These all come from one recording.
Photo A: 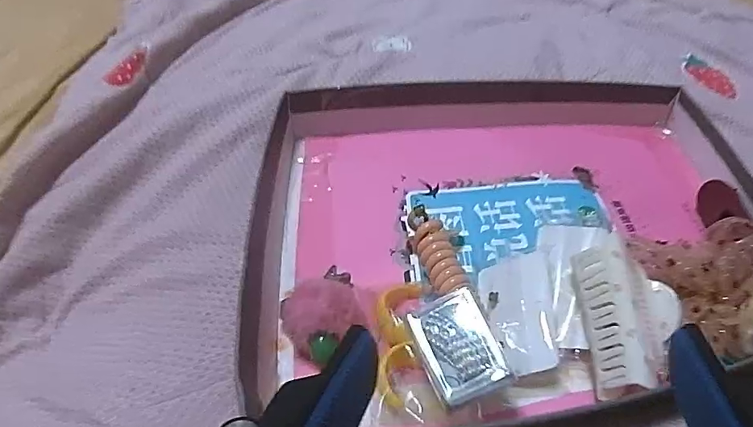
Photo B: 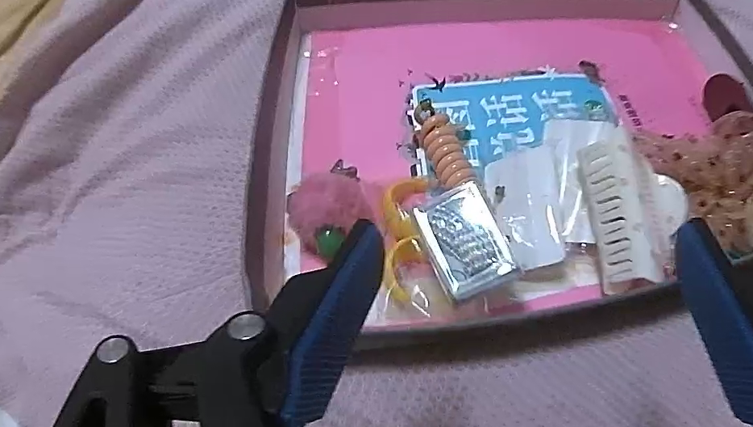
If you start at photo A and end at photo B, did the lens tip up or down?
down
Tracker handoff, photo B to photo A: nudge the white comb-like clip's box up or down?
down
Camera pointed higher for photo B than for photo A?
no
